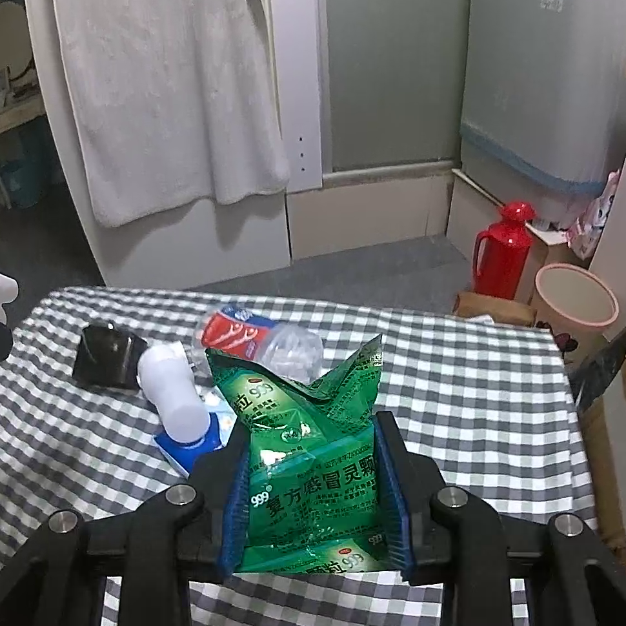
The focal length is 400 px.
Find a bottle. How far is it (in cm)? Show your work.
Location: (285, 348)
Edges: (194, 336), (323, 349)
Apparent size = sqrt((323 - 194)**2 + (349 - 336)**2) = 130 px
Actual size ~ 9.8 cm
Depth = focal length * actual size / apparent size = 400 * 9.8 / 130 = 30.2 cm
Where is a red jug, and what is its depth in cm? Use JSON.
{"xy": [501, 261], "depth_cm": 92.1}
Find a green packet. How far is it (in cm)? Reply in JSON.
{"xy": [310, 456], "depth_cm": 9.8}
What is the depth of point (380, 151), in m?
1.178
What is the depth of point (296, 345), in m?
0.278
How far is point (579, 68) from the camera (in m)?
0.610
